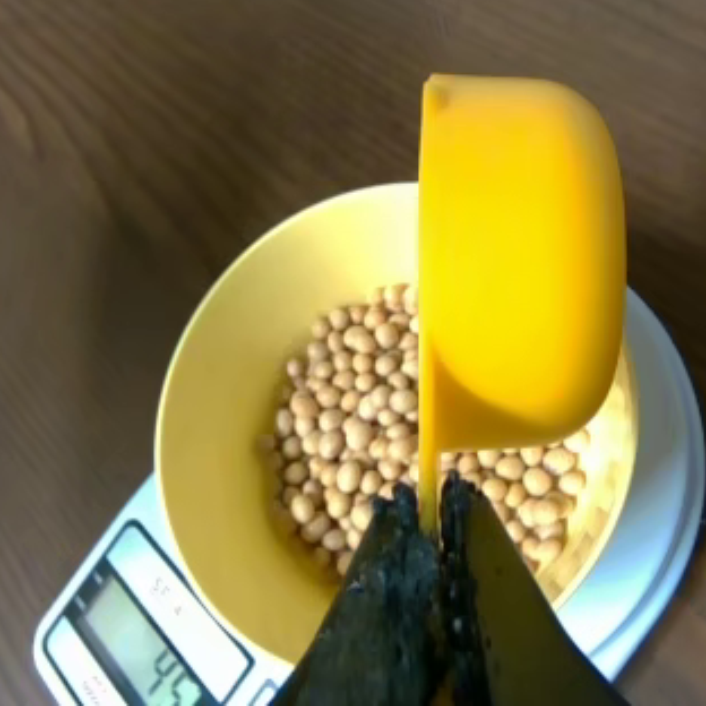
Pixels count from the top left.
The breadth of the bright yellow scoop @ (521, 204) is about 0.029 metres.
Between the bright yellow scoop @ (521, 204) and the bowl @ (340, 250), the one closer to the camera is the bright yellow scoop.
The real-world length of the bright yellow scoop @ (521, 204) comes to approximately 0.056 metres.
